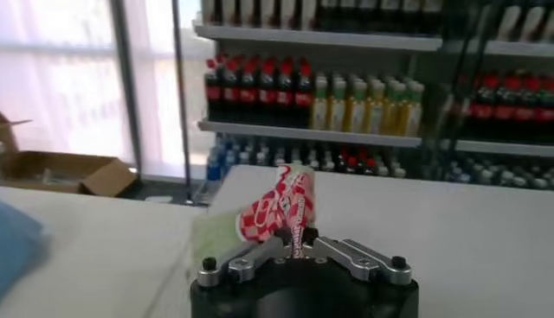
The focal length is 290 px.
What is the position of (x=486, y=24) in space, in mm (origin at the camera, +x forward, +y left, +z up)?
(867, -640, 425)

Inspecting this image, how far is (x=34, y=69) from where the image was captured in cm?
181.5

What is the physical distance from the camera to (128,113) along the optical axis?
1.871 meters

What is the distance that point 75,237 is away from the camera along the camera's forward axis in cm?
40.6

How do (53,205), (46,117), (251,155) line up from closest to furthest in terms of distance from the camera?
(53,205) < (251,155) < (46,117)

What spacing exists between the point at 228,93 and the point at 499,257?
3.212ft

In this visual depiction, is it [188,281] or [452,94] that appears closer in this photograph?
[188,281]

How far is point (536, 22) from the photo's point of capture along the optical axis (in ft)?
3.218

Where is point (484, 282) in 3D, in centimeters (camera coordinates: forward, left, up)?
(37.4, -27.4, -15.7)

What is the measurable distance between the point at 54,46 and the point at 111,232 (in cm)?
194.1

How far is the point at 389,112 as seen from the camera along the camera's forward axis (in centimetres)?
111.4

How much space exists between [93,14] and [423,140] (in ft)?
6.296

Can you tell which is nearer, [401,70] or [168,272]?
[168,272]

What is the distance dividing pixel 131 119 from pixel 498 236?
1.992m

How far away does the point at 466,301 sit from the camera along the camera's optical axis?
34.6 centimetres

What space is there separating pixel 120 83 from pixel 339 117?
4.793 feet

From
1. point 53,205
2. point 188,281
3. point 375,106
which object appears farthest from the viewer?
point 375,106

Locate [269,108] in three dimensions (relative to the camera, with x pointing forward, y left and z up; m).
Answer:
(1.142, 0.030, 0.219)

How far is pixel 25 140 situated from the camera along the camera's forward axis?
2008 millimetres

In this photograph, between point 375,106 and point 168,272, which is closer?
point 168,272

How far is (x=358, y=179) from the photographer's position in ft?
2.026

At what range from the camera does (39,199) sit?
0.484 metres

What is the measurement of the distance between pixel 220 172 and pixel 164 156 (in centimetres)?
94.5
